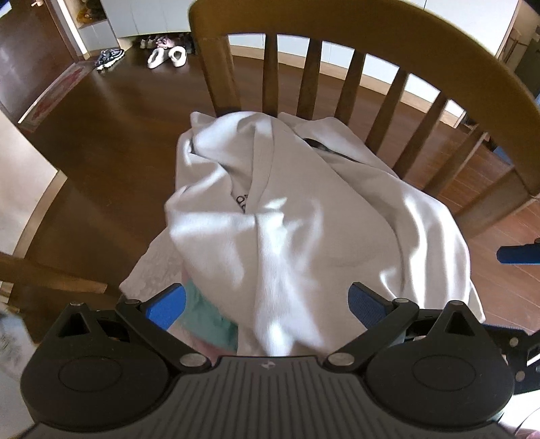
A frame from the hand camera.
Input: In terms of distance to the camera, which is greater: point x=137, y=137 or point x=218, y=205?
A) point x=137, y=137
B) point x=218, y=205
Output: A)
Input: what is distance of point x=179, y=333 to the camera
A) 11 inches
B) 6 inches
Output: A)
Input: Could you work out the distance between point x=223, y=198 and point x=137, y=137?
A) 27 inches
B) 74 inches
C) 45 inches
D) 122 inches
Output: C)
